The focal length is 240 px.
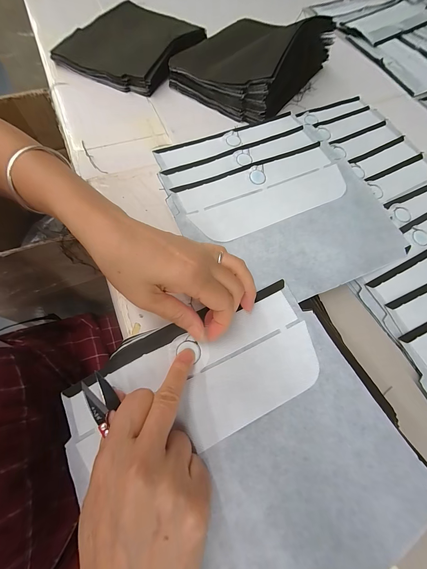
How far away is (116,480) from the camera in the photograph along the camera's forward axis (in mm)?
138

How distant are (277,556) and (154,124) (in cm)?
51.7

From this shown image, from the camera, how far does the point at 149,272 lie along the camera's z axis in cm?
18.1

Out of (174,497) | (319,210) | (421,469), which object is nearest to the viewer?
(174,497)

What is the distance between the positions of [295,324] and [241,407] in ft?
0.308

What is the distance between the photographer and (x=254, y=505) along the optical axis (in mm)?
164

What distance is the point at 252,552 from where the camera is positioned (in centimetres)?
15.3

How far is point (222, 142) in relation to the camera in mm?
359

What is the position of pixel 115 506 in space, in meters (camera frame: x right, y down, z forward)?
(-0.054, 0.122, 0.135)

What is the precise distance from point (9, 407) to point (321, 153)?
0.474 metres

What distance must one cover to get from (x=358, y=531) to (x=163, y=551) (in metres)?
0.124

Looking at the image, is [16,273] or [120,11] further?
[120,11]

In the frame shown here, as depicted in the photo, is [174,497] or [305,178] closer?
[174,497]

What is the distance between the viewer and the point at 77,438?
0.674 ft

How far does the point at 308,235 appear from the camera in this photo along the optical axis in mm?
297

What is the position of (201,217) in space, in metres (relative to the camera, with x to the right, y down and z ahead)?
(-0.015, -0.082, 0.300)

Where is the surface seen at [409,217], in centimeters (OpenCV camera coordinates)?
(25.8, -8.8, 32.2)

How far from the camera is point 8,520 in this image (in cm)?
19.2

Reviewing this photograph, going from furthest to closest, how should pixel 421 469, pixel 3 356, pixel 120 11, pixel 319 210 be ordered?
pixel 120 11 → pixel 319 210 → pixel 3 356 → pixel 421 469

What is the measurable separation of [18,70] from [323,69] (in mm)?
1424

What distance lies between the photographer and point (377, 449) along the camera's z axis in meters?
0.189

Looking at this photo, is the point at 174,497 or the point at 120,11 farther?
the point at 120,11

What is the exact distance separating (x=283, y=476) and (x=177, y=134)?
1.513 ft
